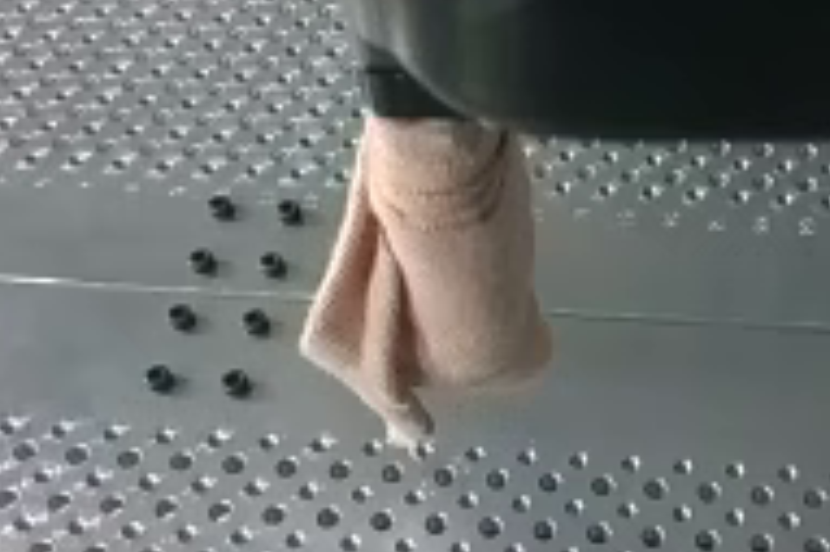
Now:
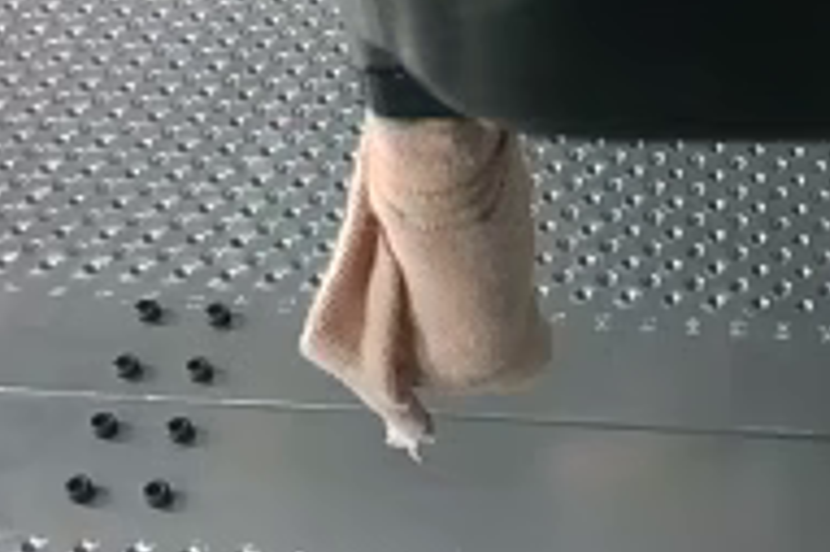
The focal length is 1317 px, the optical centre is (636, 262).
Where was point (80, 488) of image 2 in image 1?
[159, 378]
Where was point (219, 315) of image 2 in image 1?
[290, 211]
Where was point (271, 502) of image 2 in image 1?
[346, 392]
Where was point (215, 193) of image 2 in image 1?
[283, 93]
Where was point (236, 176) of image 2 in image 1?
[303, 76]
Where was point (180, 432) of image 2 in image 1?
[255, 324]
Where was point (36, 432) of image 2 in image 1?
[115, 324]
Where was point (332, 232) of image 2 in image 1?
hidden
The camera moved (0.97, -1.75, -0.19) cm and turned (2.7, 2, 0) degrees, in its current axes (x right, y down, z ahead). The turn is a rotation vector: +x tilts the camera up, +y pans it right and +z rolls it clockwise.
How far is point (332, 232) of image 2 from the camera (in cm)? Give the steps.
Match in image 1: hidden, so can't triangulate
Estimated depth ≈ 62.1 cm
